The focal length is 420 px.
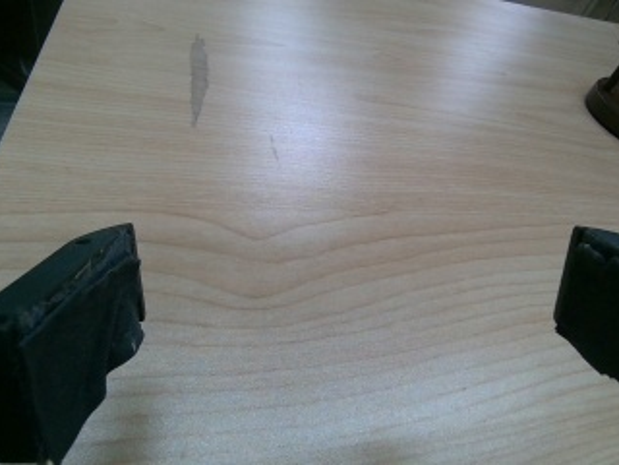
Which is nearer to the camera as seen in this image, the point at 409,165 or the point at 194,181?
the point at 194,181

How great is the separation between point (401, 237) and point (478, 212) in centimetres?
4.9

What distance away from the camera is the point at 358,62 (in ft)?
0.891

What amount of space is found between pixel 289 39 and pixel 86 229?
7.56 inches

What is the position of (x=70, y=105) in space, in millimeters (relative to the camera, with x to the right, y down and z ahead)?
(-103, -54, 177)

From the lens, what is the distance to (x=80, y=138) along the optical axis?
165mm

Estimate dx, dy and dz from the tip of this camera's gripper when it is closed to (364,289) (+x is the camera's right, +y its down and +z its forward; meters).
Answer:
(0.010, 0.014, 0.035)

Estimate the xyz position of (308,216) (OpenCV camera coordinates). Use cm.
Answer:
(0.0, -0.7, 16.6)

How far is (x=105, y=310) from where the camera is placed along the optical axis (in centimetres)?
7.3

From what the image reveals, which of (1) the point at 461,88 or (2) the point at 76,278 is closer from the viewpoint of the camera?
(2) the point at 76,278

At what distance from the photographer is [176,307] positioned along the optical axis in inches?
4.98

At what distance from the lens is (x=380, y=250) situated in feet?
0.531

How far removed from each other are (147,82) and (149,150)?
0.052 meters

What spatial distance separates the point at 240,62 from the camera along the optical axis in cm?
23.6

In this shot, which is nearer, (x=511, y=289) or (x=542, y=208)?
(x=511, y=289)

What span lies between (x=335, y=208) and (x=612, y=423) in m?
0.118

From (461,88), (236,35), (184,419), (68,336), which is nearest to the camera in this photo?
(68,336)

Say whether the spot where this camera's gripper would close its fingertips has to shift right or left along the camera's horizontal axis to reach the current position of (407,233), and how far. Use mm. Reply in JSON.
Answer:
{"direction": "right", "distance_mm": 31}

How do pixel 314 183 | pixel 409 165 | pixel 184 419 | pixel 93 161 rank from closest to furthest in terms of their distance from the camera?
pixel 184 419, pixel 93 161, pixel 314 183, pixel 409 165

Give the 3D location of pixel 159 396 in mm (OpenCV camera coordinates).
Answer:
(-39, 43, 109)

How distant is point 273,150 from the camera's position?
0.619 feet

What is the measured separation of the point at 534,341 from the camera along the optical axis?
14.9 cm

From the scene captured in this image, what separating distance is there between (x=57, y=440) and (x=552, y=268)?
0.603 feet

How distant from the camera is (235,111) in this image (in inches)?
7.97

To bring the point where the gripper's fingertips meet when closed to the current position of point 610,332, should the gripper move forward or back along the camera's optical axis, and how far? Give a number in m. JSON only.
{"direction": "back", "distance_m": 0.035}

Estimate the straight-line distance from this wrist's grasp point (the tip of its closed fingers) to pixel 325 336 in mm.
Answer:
33

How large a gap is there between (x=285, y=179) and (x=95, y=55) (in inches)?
4.79
